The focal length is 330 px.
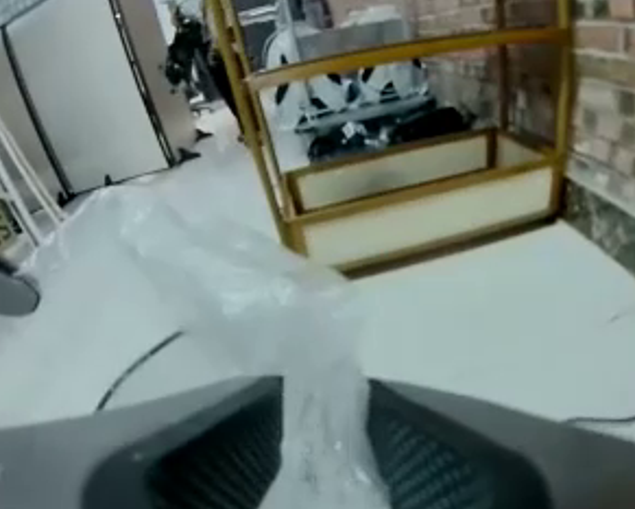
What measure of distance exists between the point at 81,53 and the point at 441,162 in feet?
6.79

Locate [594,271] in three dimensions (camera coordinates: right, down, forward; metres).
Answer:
(0.578, 0.047, 0.573)

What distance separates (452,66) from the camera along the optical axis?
1074 millimetres

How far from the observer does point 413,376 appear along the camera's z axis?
1.686ft

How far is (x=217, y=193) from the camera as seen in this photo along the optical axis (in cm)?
139.8

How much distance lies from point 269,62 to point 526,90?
1.02m

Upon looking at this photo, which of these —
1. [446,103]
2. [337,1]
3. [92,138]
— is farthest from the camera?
[337,1]

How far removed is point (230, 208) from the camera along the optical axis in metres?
1.23

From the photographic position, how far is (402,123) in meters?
1.07

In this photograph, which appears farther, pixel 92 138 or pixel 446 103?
pixel 92 138

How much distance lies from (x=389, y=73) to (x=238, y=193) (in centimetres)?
83.8

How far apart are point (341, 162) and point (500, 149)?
46.9 centimetres

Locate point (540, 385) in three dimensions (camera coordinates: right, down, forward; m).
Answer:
(0.338, 0.206, 0.437)

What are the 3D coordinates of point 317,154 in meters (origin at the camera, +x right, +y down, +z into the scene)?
(0.000, -0.388, 1.237)

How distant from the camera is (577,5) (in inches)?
17.99

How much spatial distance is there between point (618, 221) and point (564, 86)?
1.008 feet

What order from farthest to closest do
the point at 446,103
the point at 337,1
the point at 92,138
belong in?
1. the point at 337,1
2. the point at 92,138
3. the point at 446,103

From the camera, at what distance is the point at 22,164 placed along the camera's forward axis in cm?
98.2

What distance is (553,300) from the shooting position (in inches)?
21.78

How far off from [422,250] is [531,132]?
481mm

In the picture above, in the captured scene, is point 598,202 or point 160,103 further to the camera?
point 160,103

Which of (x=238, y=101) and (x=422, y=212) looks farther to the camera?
(x=422, y=212)

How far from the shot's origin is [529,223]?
741 mm
